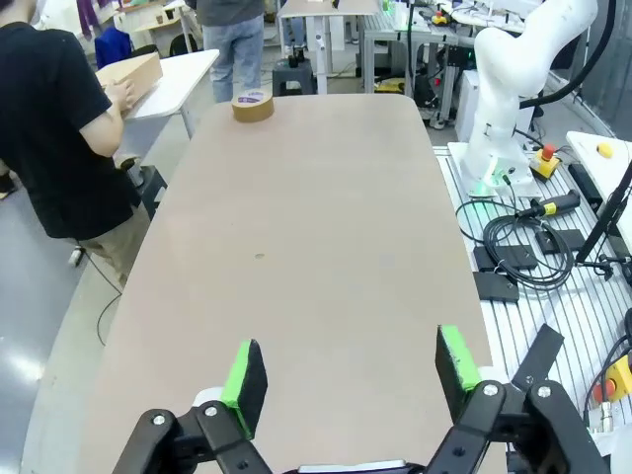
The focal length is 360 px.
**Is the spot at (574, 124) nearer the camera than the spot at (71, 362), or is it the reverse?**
the spot at (71, 362)

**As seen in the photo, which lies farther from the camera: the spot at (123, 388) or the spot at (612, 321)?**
the spot at (612, 321)

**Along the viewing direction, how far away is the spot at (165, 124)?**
2.91 m

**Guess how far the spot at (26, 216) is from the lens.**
2.23 m

